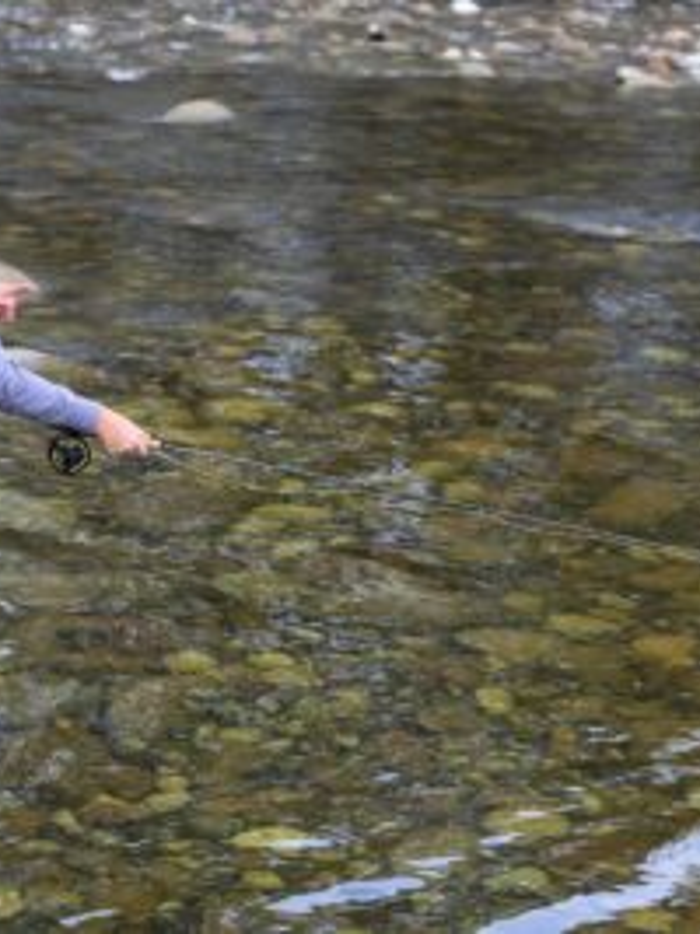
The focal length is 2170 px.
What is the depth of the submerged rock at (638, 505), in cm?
860.2
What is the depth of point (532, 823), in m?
5.869
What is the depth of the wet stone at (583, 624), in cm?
737.5
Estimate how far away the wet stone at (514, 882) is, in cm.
552.3
